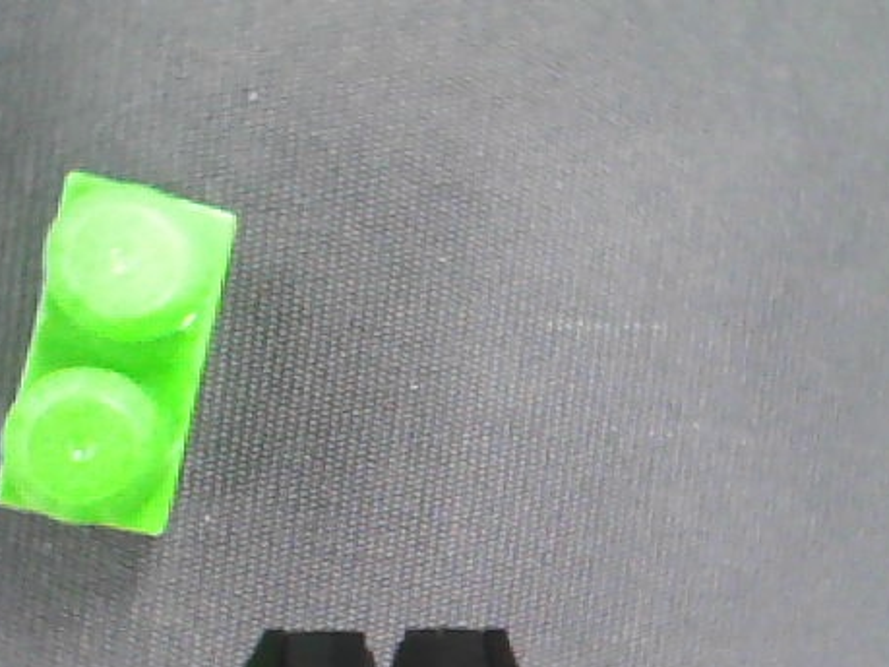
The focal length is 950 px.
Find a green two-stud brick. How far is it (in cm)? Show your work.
Location: (119, 379)
Opposite edges: (75, 522), (153, 188)
Apparent size = √((153 - 75)² + (522 - 188)²) = 343 px
Actual size ≈ 6.1 cm
Depth = focal length × actual size / apparent size = 950 × 6.1 / 343 = 16.9 cm
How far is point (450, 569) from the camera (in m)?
0.233
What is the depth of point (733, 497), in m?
0.241
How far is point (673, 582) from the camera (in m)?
0.240
